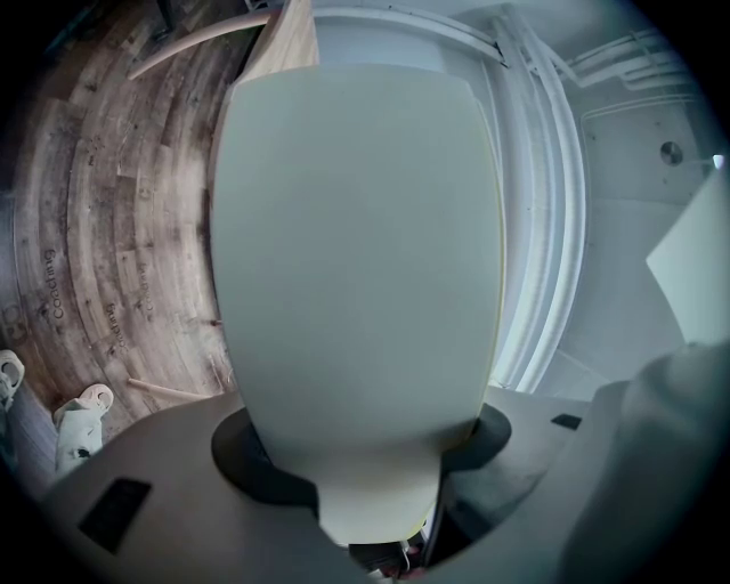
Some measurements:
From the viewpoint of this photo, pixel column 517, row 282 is 98 cm away.
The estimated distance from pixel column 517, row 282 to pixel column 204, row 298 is 221 cm.
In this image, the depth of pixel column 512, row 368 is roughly 93 cm.
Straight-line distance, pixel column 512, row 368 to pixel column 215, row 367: 226 cm.
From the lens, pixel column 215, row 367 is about 108 cm away.
